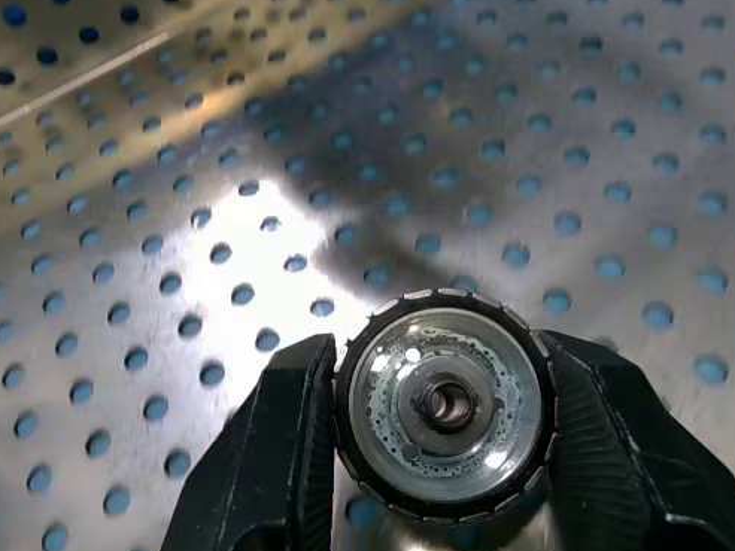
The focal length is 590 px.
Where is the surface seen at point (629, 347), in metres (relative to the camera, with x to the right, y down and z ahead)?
(0.055, 0.015, 0.121)

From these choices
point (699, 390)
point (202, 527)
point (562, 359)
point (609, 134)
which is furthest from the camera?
point (609, 134)

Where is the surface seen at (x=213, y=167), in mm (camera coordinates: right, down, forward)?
(-43, -30, 166)

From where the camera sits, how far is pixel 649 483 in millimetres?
61

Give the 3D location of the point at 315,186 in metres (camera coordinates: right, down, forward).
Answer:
(-0.014, -0.023, 0.156)

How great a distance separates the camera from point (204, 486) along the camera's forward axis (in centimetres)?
6.5

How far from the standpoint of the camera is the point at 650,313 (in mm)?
123

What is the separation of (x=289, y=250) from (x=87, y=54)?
0.105 m

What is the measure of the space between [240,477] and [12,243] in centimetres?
13.5

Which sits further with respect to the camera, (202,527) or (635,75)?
(635,75)

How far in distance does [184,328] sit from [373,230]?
0.052 meters

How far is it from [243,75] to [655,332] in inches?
5.47

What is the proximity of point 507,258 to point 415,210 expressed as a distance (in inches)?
1.04

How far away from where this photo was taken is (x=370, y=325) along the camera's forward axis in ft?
0.312

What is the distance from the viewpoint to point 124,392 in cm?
13.3

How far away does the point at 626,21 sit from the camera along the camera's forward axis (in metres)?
0.171

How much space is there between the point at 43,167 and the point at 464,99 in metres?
0.126

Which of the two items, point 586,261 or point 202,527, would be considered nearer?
point 202,527

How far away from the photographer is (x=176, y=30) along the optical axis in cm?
19.5

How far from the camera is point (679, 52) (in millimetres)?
161

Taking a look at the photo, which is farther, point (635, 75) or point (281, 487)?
point (635, 75)

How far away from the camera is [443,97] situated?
16.5cm

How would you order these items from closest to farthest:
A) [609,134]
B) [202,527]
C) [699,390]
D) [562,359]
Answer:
[202,527] → [562,359] → [699,390] → [609,134]
